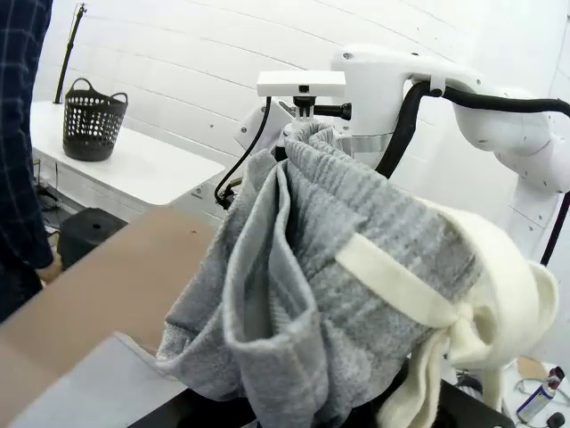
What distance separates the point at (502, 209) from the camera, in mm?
1575mm.

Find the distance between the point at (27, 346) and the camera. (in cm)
32.0cm.

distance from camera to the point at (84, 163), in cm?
87.2cm.

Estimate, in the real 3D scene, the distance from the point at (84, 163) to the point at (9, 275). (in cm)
60.8cm.

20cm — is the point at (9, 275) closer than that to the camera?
Nope.

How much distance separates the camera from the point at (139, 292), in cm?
52.2cm.

